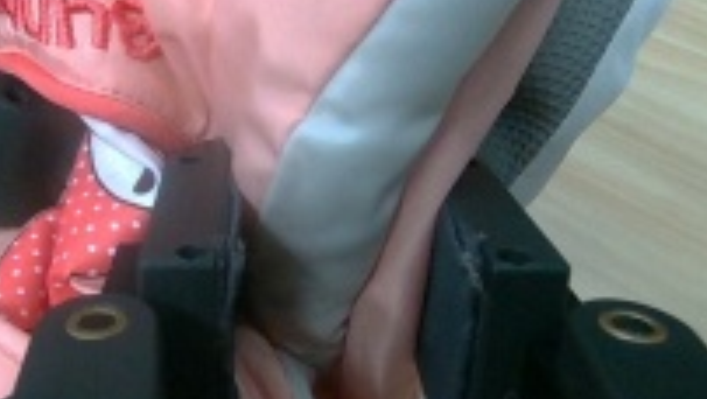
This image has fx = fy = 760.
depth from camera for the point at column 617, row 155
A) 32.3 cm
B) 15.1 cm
A
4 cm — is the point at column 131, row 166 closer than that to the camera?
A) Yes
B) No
B
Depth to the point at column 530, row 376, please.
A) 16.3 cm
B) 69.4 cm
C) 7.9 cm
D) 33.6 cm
C
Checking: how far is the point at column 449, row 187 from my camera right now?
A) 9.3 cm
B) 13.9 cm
A
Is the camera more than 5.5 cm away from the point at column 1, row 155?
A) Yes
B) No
A
